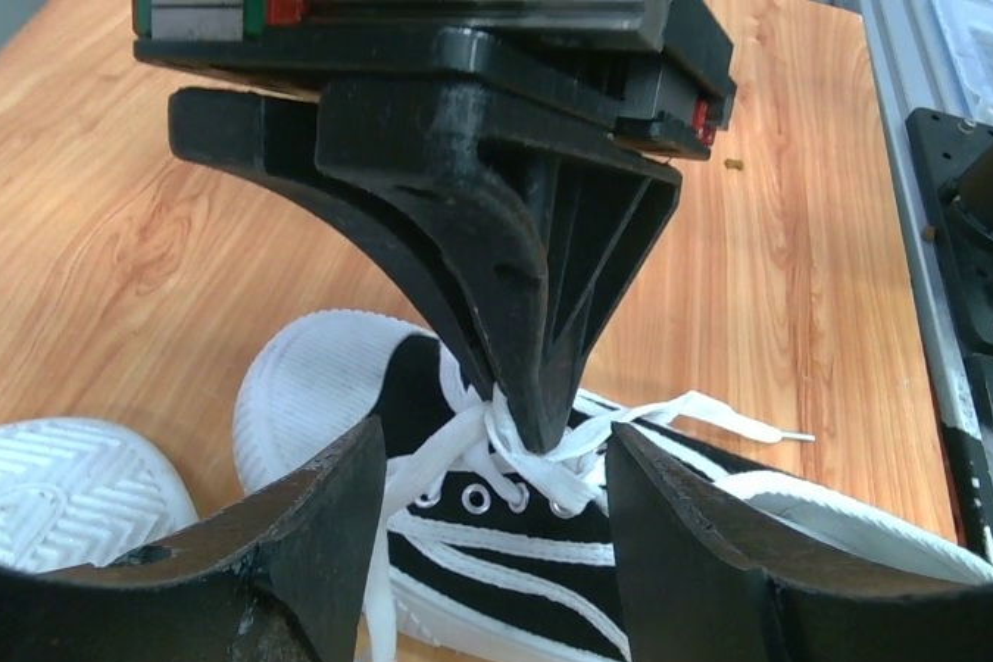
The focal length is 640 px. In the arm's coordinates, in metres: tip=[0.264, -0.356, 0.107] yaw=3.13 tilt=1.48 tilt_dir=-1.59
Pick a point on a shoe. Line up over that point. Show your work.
Shoe: pixel (493, 581)
Going straight down, the gripper lands at: (497, 433)
Gap right in the picture ≈ 0.004 m
Gap up in the picture ≈ -0.021 m
Picture right, in the arm's axes = (cos(yaw), sin(yaw)) = (cos(3.13), sin(3.13)) = (-1.000, 0.012)
Picture up, in the arm's axes = (-sin(yaw), cos(yaw)) = (-0.012, -1.000)
Move = gap right * picture right + gap up * picture up = 0.004 * (-1.000, 0.012) + (-0.021) * (-0.012, -1.000) = (-0.004, 0.021) m
Goal = tip + move = (0.264, -0.356) + (-0.004, 0.021) = (0.260, -0.335) m
Length of the move = sqrt((-0.004)^2 + 0.021^2) = 0.021 m
Lined up already (within 0.02 m)? 0.021 >= 0.02, so no
